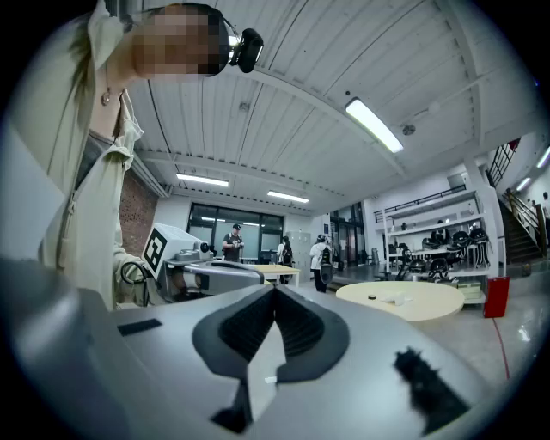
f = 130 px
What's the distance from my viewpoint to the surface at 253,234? approximately 477 centimetres
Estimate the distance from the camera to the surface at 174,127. approximately 155 centimetres
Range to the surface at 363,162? approximately 232 centimetres
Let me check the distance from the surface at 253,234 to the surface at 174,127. approximately 391 centimetres
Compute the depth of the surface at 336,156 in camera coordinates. approximately 228 centimetres
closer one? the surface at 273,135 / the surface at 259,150 the surface at 273,135
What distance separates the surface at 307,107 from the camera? approximately 139 centimetres
